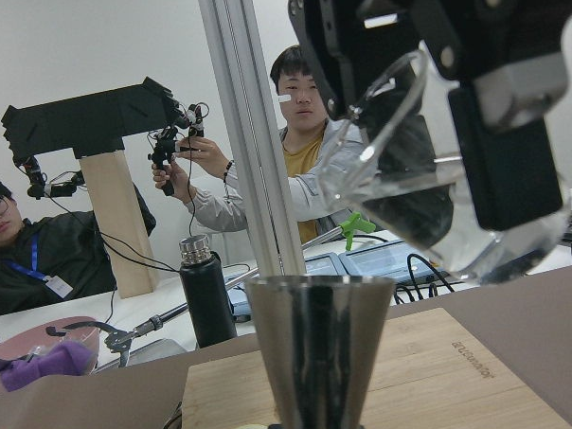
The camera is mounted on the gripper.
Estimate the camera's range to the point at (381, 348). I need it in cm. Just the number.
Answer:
50
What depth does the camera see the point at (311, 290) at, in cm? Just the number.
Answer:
10
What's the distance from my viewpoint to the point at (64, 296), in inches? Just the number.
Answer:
53
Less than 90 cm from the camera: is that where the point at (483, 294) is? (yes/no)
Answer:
Yes
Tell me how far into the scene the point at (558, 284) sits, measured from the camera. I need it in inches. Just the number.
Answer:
23
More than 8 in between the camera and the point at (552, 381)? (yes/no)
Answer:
Yes
